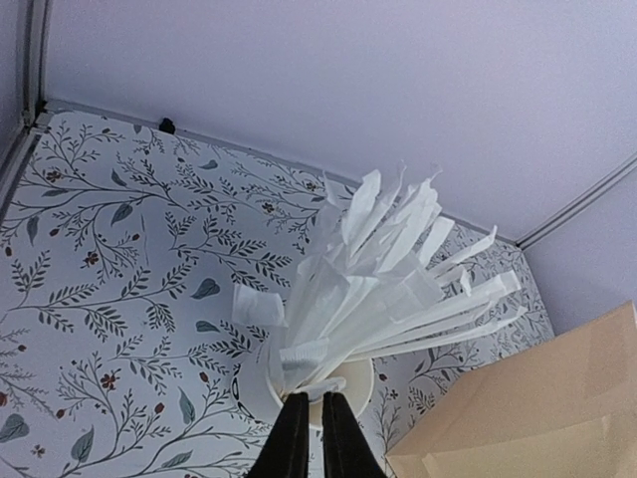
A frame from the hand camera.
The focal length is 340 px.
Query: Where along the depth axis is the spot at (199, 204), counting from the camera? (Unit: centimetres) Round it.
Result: 37
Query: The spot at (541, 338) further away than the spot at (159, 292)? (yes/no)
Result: yes
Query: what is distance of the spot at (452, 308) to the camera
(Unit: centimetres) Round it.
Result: 19
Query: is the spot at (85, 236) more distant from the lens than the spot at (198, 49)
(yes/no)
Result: no
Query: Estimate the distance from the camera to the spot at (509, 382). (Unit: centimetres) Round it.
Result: 31
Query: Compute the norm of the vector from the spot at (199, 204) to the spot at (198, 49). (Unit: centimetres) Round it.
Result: 18
